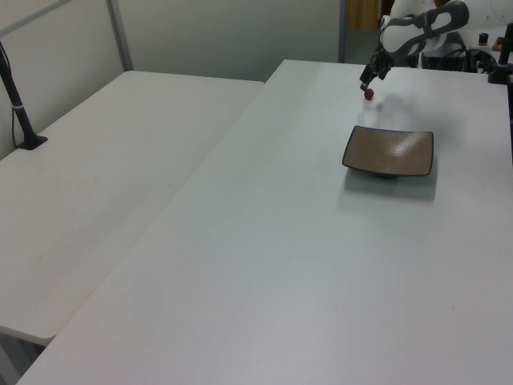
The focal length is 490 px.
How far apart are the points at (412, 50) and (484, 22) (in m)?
0.199
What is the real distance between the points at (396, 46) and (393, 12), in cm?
14.7
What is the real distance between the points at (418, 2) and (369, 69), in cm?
24.1
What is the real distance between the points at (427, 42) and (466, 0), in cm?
18.3
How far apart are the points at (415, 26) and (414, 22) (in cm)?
1.0
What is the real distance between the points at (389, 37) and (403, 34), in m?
0.043
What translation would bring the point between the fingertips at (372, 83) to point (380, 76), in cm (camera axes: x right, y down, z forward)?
3.1, -2.5, 1.9
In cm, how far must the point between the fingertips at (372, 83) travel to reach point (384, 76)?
4.7
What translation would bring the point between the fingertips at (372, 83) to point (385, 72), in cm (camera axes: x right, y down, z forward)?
4.2, -3.2, -0.6
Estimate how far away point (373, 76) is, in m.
1.509
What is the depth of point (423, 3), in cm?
128.6
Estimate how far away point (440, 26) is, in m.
1.158
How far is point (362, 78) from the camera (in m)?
1.507
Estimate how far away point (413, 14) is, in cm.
131.8
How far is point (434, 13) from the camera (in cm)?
116.2
